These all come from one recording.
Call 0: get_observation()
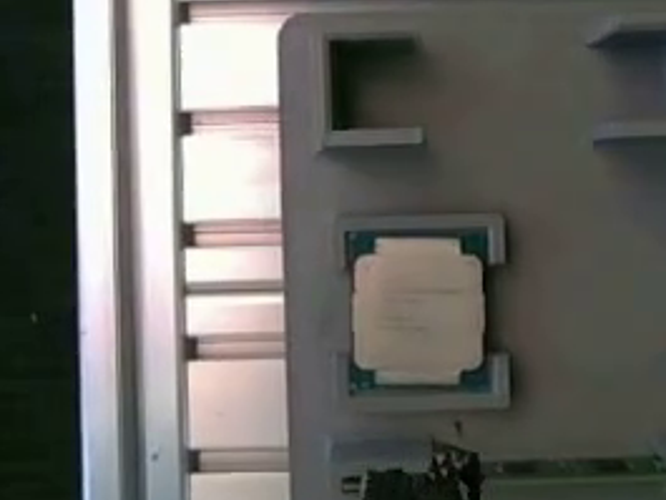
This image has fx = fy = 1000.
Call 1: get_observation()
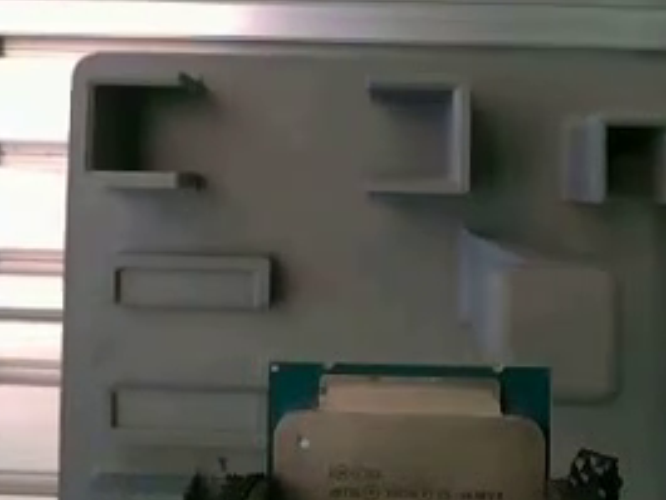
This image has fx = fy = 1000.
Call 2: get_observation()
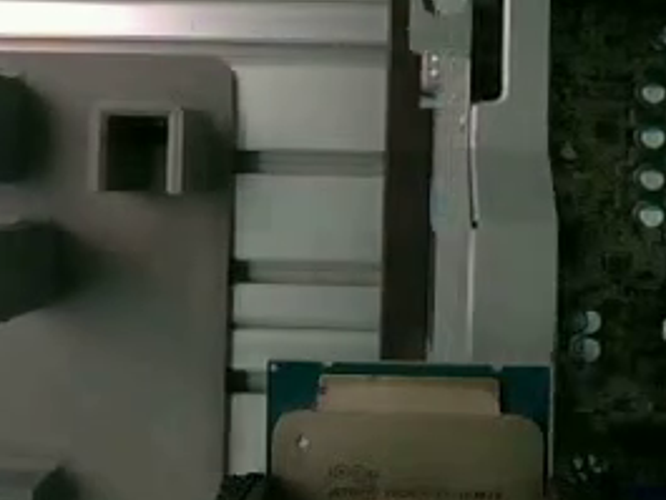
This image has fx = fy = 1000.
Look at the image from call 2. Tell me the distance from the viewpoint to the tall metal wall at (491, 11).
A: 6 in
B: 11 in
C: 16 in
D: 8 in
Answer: D
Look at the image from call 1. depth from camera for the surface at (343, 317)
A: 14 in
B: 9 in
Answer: A
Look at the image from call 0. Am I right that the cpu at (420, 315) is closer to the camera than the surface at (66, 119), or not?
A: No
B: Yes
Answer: B
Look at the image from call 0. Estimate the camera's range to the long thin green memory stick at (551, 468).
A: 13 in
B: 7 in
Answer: A
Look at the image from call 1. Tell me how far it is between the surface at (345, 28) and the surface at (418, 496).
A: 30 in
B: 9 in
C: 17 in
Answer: B
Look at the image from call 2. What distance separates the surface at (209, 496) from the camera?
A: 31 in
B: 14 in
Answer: B
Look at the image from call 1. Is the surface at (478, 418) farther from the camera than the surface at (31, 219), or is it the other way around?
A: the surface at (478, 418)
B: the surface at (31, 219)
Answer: B
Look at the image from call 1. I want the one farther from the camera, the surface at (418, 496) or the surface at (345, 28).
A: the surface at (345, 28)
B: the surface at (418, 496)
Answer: A
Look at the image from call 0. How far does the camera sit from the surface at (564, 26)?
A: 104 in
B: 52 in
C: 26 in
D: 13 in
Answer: D
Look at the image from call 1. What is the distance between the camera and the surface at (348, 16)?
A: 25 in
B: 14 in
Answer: B
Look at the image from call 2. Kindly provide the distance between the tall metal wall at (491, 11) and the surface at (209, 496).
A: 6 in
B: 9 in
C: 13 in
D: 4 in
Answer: B
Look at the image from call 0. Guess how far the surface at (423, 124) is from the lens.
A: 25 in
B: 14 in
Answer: B
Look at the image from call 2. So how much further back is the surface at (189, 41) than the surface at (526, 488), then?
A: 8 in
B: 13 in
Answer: A
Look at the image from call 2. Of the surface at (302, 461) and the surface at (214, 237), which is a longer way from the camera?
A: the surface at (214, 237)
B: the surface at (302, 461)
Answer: A
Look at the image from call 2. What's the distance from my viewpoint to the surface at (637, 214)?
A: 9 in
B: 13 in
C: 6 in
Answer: B
